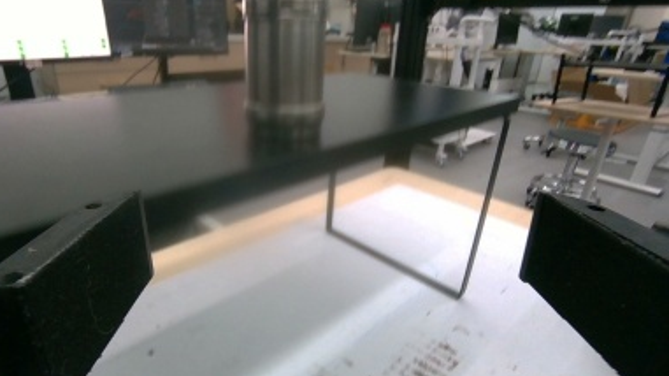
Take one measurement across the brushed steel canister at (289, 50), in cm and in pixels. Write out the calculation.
True size ≈ 3.7 cm
Edge pixels: (246, 50), (323, 50)
Size in the image = 323 − 246 = 77 px
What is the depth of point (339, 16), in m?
3.369
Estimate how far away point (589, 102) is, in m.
1.458
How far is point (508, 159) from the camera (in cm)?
286.8
